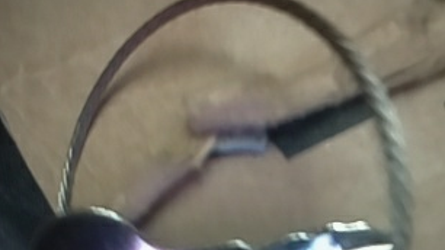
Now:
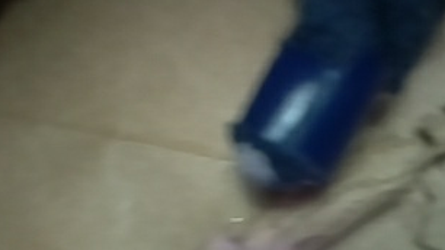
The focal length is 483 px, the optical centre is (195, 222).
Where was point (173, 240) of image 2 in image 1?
[335, 20]
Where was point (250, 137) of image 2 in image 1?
out of view
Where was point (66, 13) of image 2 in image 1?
out of view
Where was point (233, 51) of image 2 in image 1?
out of view
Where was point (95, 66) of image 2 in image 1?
out of view
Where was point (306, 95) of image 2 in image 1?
out of view
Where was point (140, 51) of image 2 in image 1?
out of view
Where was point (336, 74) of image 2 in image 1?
out of view
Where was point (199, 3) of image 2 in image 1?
out of view
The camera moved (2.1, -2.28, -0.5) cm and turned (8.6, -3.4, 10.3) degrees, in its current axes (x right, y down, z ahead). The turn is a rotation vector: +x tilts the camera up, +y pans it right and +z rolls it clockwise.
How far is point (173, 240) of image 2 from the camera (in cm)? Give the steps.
In image 1: (335, 20)
Lens distortion: small
With the camera's turn undone = (335, 20) rotated by (-8.6, 3.4, -10.3) degrees = (327, 75)
Disparity in y = 75 - 240 = -165 px
Pixels from centre = 75 - 222 = -147 px
Depth = (focal length * move down - pixels from centre * move ahead) / disparity = (483 * (-2.28) - (-147) * (-0.5)) / (-165) = (-1101.24 - 73.5) / (-165) = -1174.74 / (-165) = 7.1 cm
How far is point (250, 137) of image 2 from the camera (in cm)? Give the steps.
In image 1: out of view, so can't triangulate
Depth ~ 5.1 cm
